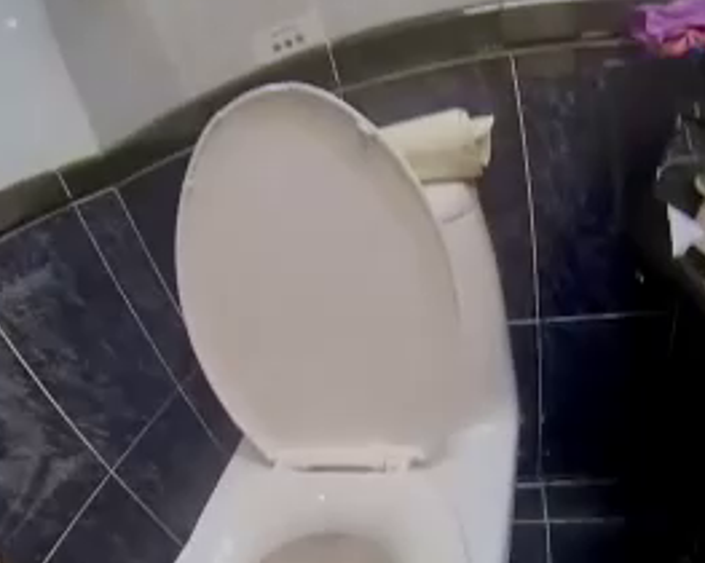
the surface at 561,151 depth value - 0.542 metres
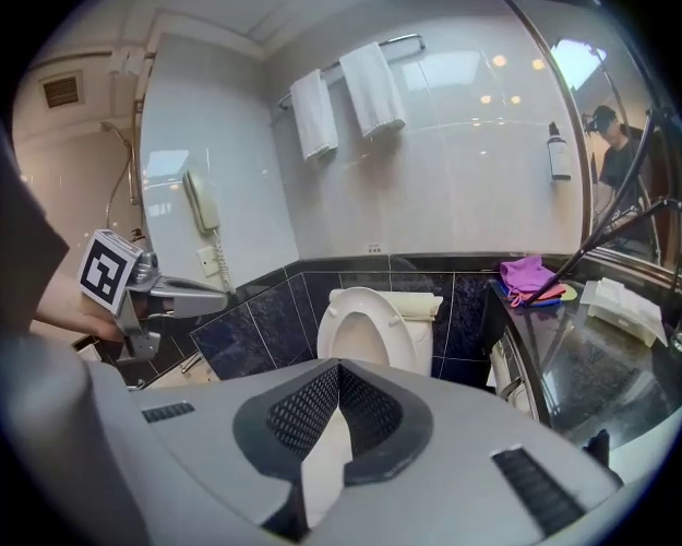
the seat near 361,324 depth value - 0.515 metres
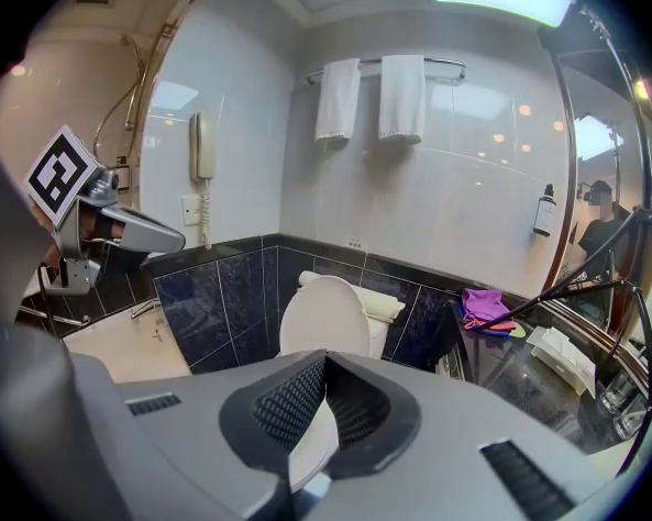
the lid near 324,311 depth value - 0.547 metres
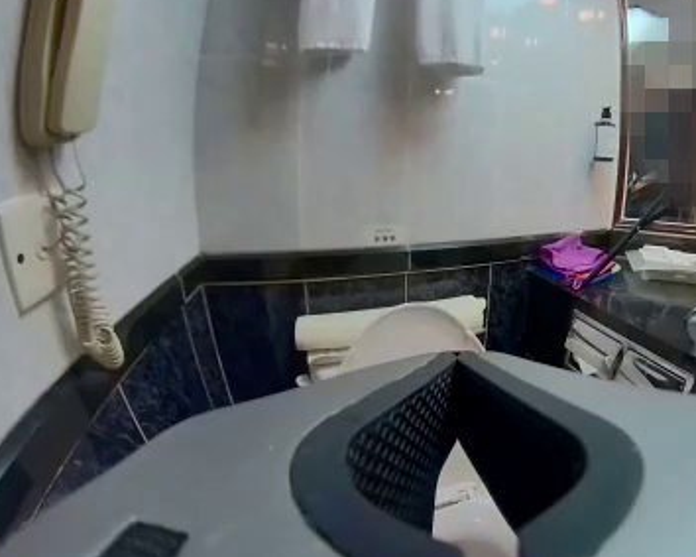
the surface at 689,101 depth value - 0.509 metres
